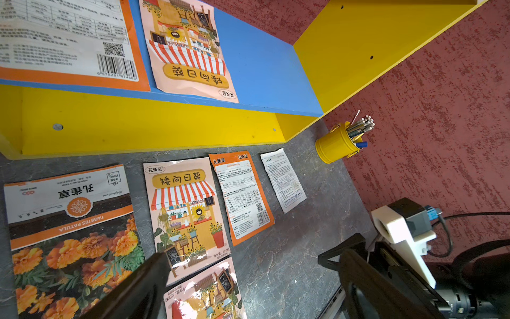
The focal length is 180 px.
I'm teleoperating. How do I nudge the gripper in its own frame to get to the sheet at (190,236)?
102mm to the left; 150mm down; 144mm forward.
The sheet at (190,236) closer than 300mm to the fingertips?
Yes.
